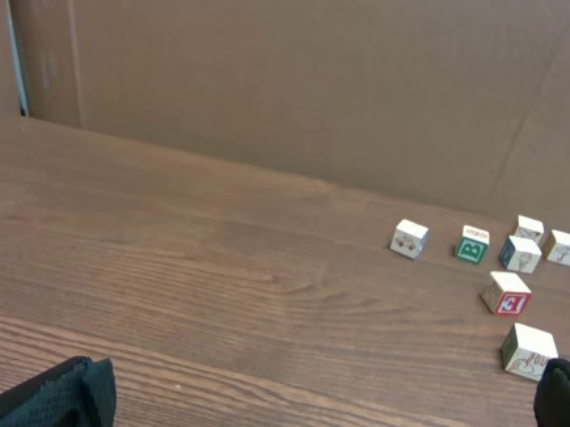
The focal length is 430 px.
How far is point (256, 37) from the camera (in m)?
0.572
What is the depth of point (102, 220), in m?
0.446
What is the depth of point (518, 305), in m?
0.400
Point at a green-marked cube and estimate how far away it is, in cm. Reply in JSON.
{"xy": [472, 248], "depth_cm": 47.9}
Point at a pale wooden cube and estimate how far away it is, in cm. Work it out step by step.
Position in the image: (527, 349)
Edges: (521, 375), (537, 329)
Span in the image = √((537 − 521)² + (375 − 329)²) = 49 px
True span ≈ 3.9 cm
Distance = focal length × true span ÷ span in the image = 430 × 3.9 ÷ 49 = 34.2 cm
